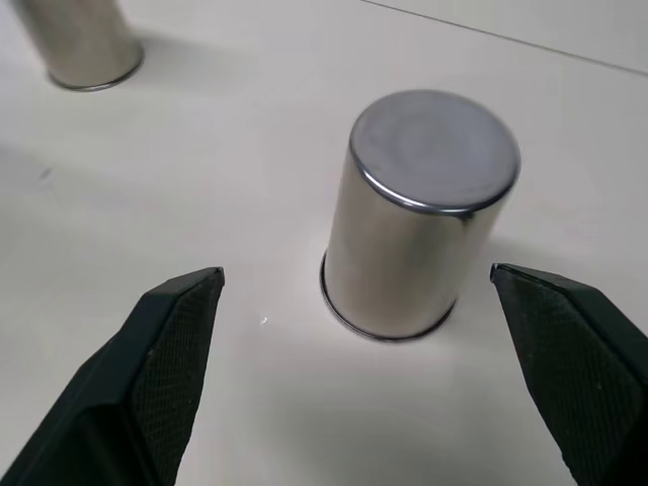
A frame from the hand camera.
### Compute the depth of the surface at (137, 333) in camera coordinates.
approximately 6.6cm

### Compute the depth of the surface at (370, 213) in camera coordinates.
approximately 11.7cm

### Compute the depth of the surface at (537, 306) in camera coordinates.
approximately 8.3cm

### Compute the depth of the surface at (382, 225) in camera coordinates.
approximately 11.7cm

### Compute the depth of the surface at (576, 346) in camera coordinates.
approximately 7.0cm

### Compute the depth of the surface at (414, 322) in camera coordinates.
approximately 15.3cm

